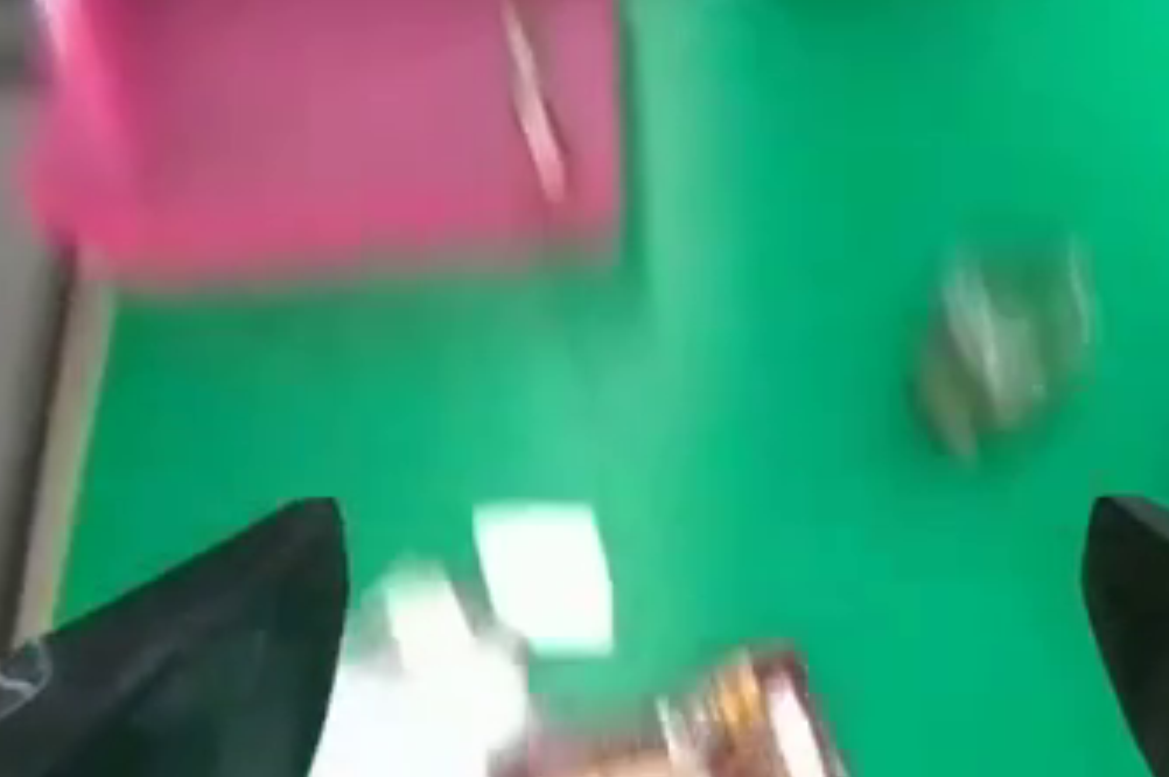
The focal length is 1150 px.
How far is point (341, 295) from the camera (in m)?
0.51
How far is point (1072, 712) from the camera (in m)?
0.41
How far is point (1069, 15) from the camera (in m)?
0.54
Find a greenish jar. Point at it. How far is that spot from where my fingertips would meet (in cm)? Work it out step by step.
Where the fingertips would meet: at (743, 556), depth ≈ 10.9 cm
Greenish jar: at (992, 355), depth ≈ 37.0 cm
Ahead = object depth - fingertip depth = 37.0 - 10.9 = 26.1 cm
Right of the fingertips ≈ 10.6 cm
Down from the fingertips ≈ -2.0 cm
Total distance = sqrt(ahead^2 + right^2 + down^2) = sqrt(26.1^2 + 10.6^2 + (-2.0)^2) = 28.2 cm
